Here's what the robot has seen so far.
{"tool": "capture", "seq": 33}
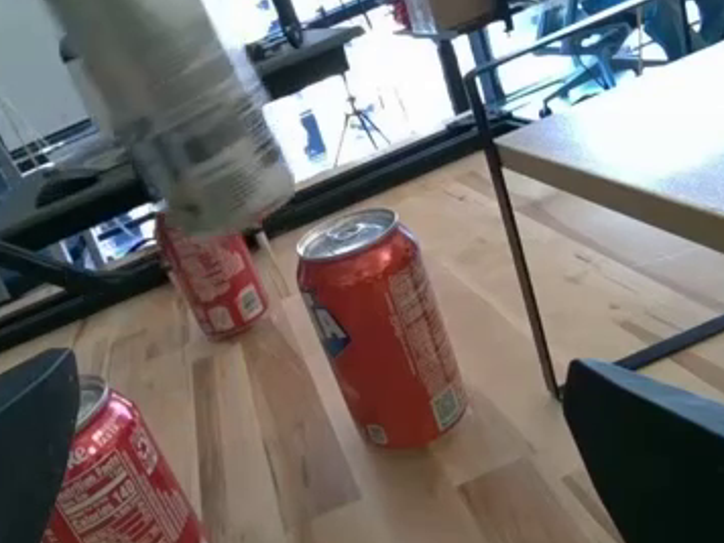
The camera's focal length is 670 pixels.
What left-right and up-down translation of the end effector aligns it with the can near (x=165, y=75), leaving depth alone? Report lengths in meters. It needs 0.052 m left and 0.037 m up.
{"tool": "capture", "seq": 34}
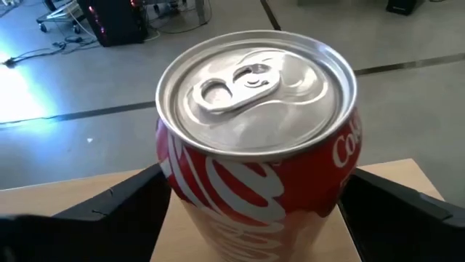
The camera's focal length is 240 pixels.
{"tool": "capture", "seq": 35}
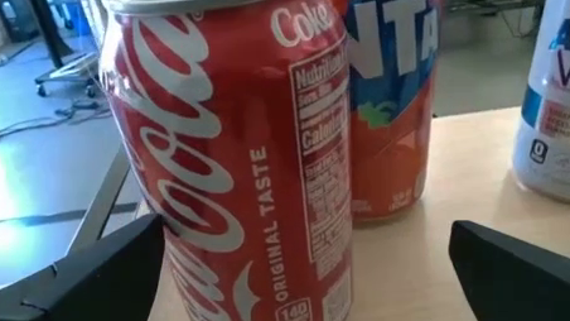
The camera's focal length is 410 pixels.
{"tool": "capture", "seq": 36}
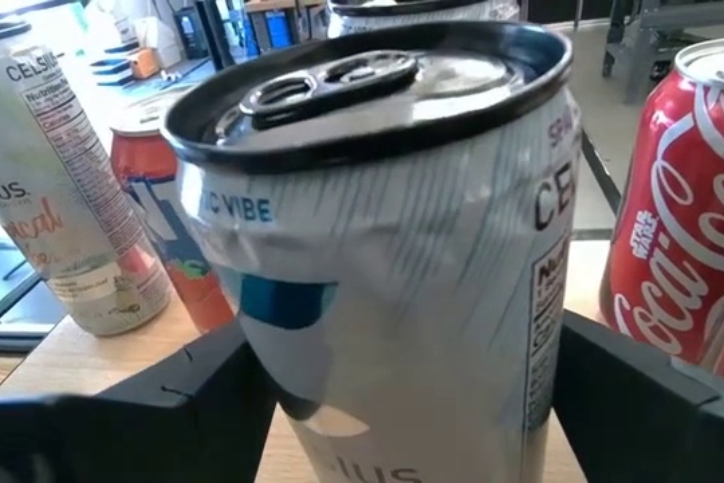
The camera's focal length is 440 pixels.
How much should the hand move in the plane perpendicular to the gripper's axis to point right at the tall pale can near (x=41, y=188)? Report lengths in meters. Just 0.159 m left and 0.012 m up.
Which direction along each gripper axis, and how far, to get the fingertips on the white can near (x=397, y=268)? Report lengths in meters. Travel 0.008 m left, 0.034 m up and 0.047 m back.
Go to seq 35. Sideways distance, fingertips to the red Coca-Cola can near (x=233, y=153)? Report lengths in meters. Probably 0.020 m left.
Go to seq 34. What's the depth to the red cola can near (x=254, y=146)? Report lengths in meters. It's about 0.072 m away.
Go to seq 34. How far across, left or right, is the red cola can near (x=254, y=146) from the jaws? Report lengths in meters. I'd say 0.005 m left.
